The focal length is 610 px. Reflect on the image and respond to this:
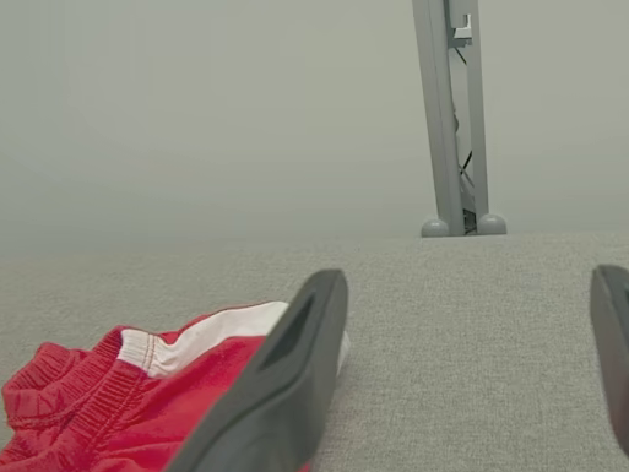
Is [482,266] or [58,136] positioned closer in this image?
[482,266]

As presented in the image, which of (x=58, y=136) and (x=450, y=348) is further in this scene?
(x=58, y=136)

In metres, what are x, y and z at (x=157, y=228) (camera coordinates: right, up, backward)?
(-0.214, 0.010, -0.927)

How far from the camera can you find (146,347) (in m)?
0.36

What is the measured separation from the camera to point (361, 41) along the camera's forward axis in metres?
0.73

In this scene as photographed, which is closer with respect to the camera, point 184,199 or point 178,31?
point 178,31

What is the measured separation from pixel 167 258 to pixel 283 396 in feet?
1.67

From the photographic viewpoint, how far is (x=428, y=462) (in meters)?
0.29

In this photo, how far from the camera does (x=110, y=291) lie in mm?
526

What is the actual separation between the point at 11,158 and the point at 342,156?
0.45 m

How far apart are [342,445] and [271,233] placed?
585mm

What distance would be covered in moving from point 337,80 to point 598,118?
0.33m

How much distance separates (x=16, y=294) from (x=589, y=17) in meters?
0.63

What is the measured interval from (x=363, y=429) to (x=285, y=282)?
18.4cm

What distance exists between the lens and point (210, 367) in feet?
1.11

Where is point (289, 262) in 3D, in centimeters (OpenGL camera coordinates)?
(-1.9, -2.3, -52.2)

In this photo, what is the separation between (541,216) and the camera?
0.78m

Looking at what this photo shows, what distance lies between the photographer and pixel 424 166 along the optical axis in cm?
78.6

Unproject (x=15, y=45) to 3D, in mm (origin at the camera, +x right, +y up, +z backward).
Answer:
(-359, 234, -842)

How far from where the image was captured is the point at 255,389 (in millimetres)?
83

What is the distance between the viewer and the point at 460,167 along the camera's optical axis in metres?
0.79

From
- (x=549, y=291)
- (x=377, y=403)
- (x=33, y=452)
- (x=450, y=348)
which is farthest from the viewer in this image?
(x=549, y=291)

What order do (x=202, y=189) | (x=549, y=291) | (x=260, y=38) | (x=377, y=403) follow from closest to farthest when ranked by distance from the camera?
(x=377, y=403)
(x=549, y=291)
(x=260, y=38)
(x=202, y=189)
